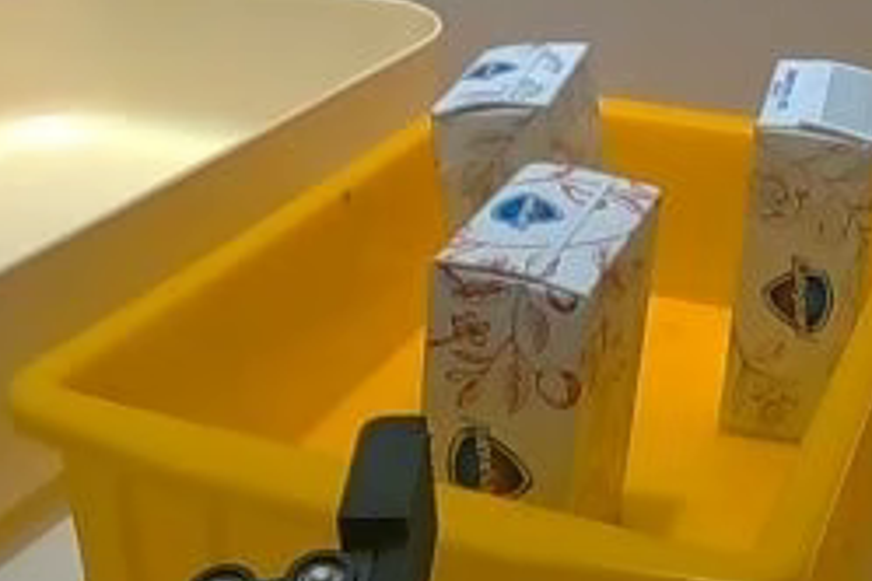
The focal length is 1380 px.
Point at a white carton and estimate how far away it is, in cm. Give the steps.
Location: (821, 131)
Endpoints: (781, 439), (830, 64)
Apparent size = sqrt((830 - 781)**2 + (439 - 64)**2) = 378 px
Real size ~ 11.1 cm
Distance from the camera = focal length * real size / apparent size = 1380 * 11.1 / 378 = 40.5 cm
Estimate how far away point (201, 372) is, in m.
0.353
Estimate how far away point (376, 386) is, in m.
0.436
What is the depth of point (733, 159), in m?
0.468
